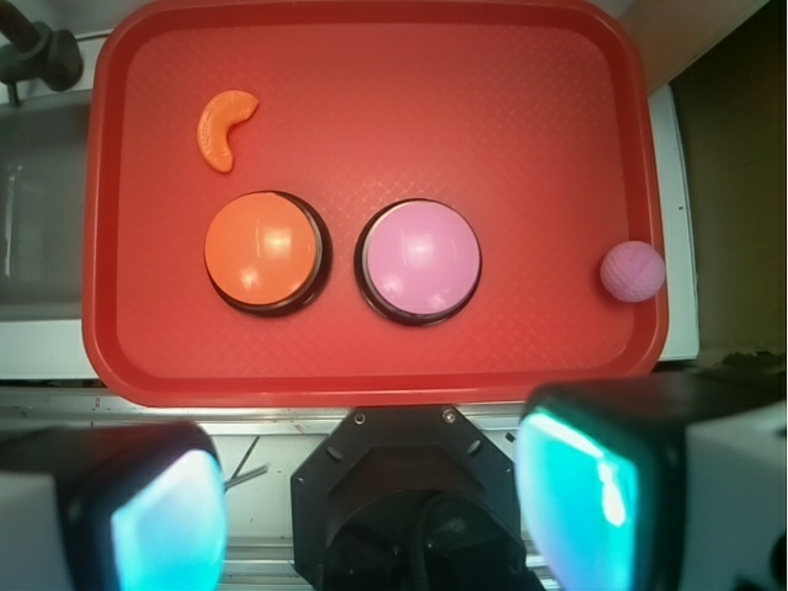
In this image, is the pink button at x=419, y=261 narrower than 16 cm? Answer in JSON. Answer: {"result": true}
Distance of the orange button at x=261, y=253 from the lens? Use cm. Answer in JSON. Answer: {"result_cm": 25.8}
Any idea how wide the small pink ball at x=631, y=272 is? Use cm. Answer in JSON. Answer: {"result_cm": 4.2}
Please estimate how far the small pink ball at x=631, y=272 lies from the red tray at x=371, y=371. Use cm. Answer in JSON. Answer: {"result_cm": 18.8}
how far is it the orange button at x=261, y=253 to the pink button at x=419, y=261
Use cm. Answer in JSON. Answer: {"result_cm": 10.1}
